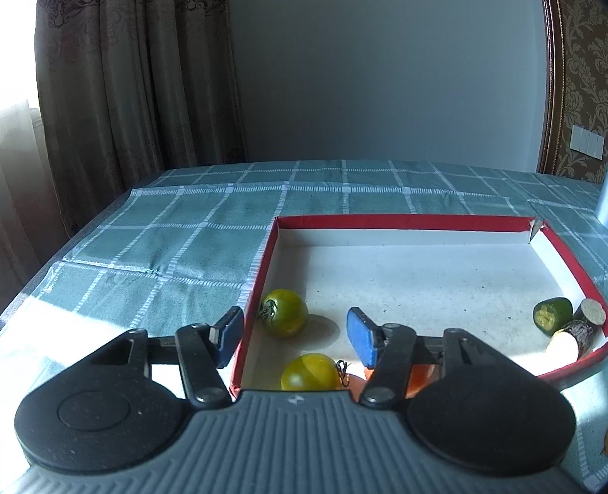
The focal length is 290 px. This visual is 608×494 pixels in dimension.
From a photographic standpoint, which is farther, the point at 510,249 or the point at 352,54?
the point at 352,54

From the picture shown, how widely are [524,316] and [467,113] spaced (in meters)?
0.930

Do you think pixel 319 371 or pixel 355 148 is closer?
pixel 319 371

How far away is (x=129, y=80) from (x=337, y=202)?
2.151 ft

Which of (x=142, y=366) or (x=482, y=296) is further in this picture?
(x=482, y=296)

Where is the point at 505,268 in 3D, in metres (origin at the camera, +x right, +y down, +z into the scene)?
(0.209, 0.023, 0.244)

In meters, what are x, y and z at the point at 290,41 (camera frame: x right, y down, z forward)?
(-0.047, -0.790, 0.900)

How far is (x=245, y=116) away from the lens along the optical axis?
1.131 m

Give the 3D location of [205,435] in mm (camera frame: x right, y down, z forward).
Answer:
(-19, 38, 46)

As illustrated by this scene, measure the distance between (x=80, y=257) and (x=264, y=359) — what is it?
295 mm

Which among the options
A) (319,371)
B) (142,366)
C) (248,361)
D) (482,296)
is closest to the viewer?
(142,366)

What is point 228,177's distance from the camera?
49.0 cm

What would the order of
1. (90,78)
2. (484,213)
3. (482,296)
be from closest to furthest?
(482,296) → (484,213) → (90,78)

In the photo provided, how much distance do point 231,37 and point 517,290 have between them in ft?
4.153

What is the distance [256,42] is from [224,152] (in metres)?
0.491

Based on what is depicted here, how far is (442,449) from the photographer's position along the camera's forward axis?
0.132 ft

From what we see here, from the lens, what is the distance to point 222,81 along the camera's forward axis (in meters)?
1.010

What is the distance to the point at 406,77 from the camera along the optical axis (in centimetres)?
85.2

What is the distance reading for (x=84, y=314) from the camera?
0.217 m

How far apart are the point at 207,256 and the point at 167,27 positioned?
0.812 metres

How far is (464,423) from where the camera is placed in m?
0.045

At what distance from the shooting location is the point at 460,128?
0.877 metres

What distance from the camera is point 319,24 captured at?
83.2 cm
